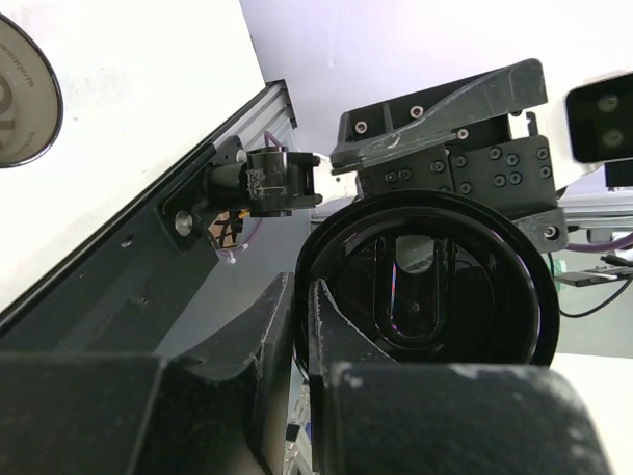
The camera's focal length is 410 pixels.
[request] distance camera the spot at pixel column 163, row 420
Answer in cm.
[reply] Estimated at 3.1 cm.
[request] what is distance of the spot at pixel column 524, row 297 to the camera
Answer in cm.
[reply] Estimated at 14.0 cm.
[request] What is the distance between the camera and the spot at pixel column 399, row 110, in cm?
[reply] The camera is 21.8 cm from the spot at pixel column 399, row 110.
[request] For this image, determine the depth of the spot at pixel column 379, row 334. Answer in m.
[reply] The depth is 0.155 m.
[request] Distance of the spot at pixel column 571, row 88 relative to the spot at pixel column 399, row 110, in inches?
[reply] 3.6 in or so.
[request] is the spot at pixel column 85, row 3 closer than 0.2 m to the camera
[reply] no
